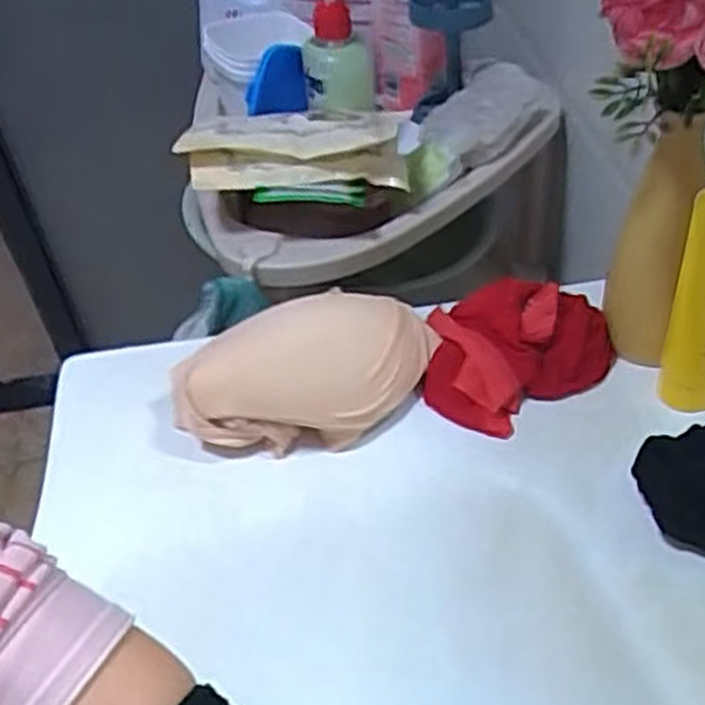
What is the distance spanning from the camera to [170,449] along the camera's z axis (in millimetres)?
527

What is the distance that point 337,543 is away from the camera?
1.617 feet

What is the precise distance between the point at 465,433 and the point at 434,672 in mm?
145

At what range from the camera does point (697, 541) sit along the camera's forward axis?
0.418m

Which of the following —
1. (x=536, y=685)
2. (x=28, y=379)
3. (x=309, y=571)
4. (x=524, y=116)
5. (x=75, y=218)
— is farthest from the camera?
(x=28, y=379)

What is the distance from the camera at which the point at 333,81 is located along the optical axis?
752 mm

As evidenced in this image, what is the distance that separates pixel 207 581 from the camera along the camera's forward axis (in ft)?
1.599

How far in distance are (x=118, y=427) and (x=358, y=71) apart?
1.243ft

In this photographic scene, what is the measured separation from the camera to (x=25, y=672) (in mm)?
274

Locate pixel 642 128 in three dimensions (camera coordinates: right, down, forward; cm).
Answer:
(14.8, -11.3, 42.4)

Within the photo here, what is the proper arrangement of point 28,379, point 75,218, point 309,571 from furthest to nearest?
point 28,379, point 75,218, point 309,571

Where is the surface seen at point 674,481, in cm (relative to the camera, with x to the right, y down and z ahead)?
(17.1, 6.9, 42.5)

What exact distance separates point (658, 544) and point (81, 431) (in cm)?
35.6

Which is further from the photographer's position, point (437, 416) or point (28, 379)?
point (28, 379)

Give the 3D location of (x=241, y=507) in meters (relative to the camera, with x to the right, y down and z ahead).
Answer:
(-0.064, 0.092, 0.499)

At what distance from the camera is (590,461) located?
0.485 m

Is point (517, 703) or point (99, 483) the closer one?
point (517, 703)

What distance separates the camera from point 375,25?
0.883 meters

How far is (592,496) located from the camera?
0.467m

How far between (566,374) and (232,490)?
21.7cm

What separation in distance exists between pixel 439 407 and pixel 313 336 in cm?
9.0

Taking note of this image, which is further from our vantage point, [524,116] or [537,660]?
[524,116]

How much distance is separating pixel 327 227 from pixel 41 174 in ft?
3.768
